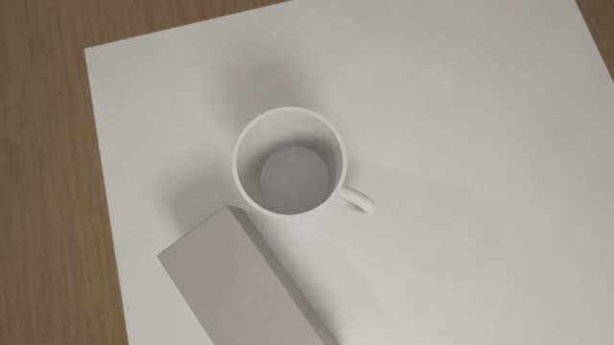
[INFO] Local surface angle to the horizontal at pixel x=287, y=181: 0 deg
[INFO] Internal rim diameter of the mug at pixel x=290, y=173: 7.5cm
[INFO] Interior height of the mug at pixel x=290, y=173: 8.9cm
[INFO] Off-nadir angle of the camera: 10 deg
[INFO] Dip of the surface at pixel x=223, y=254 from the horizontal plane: 0 deg
